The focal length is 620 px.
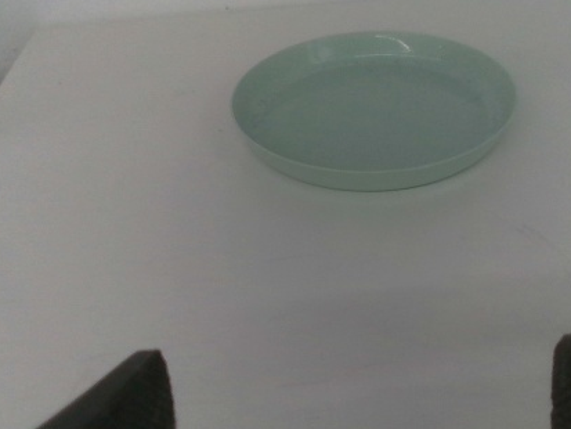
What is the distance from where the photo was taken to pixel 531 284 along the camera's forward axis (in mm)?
287

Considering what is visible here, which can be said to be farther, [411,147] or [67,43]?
[67,43]

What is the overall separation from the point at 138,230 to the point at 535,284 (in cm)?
21.3

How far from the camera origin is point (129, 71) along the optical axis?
0.521 meters

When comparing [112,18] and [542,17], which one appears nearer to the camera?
[542,17]

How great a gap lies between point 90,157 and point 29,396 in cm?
18.7

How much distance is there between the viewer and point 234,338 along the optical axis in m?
0.287

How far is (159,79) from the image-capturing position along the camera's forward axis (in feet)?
1.654

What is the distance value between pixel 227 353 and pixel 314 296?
50mm

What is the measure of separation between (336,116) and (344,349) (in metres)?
0.199

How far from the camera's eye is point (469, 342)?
26.6cm

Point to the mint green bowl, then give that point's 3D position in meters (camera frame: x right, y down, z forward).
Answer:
(375,108), at (0.062, -0.073, 0.430)

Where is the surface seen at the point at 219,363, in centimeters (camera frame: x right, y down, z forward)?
(-2.9, 6.5, 27.7)

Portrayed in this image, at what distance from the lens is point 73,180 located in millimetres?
405

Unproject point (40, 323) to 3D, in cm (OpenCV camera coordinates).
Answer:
(-11.5, 5.2, 31.1)

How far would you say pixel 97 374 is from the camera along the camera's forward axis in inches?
11.10

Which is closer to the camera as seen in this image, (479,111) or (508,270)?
(508,270)

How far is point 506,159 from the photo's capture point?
0.369 metres
